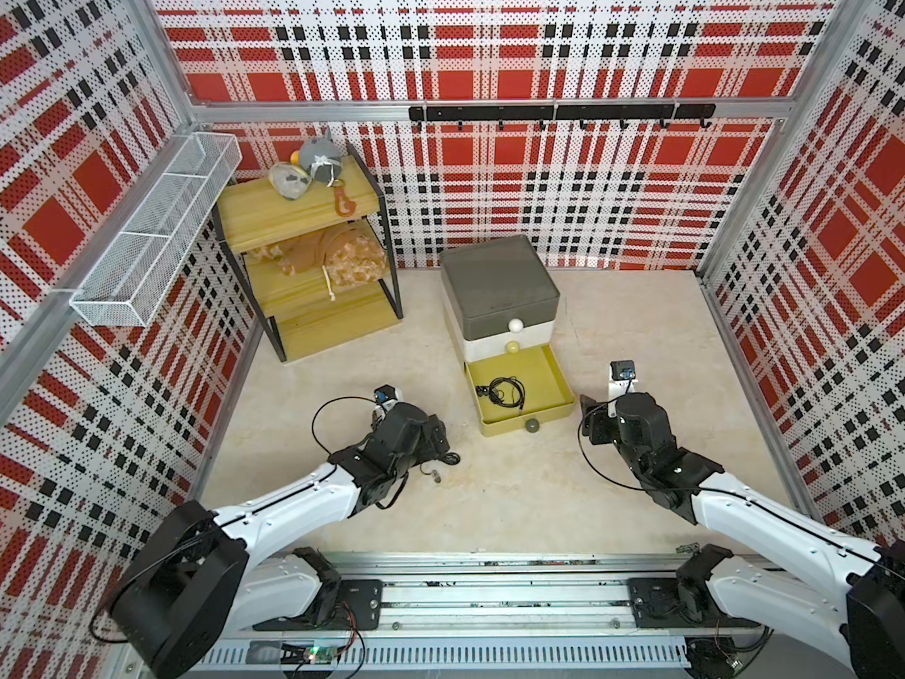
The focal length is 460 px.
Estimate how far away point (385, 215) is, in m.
0.893
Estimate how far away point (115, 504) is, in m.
0.733
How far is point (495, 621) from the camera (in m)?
0.743
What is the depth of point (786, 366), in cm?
97.8
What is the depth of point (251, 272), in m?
1.006
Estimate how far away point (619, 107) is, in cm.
90.0
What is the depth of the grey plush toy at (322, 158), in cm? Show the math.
Physical size ≈ 9.0 cm
Opposite edges: (309, 138), (335, 178)
Size in pixels = √((335 − 309)² + (178 − 138)²) = 48 px
Depth = focal length × physical size / size in pixels = 460 × 9.0 / 48 = 86.2 cm
